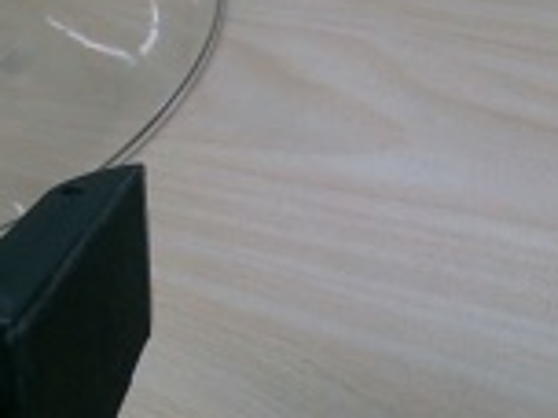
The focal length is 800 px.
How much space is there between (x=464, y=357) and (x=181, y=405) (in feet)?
0.185

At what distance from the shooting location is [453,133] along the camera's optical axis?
178 mm

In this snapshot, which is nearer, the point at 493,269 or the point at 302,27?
the point at 493,269

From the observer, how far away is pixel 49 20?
0.857 feet

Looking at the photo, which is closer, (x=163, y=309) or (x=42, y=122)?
(x=163, y=309)

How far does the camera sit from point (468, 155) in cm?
17.3

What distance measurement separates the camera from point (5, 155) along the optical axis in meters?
0.226

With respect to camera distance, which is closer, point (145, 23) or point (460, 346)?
point (460, 346)

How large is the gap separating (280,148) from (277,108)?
14mm

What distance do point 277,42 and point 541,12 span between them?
70 millimetres

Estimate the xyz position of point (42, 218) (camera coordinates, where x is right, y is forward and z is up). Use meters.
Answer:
(-0.025, 0.087, -0.001)

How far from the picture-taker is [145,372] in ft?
0.555

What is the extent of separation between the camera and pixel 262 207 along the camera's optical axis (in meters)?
0.184

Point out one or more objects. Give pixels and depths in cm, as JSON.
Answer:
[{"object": "container", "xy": [12, 86], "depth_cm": 24.5}]

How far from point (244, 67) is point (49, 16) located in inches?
3.34

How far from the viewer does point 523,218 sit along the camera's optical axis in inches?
6.28

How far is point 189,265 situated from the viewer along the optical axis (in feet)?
0.595

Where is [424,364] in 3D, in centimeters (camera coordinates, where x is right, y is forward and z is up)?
(2.7, 14.9, -2.9)
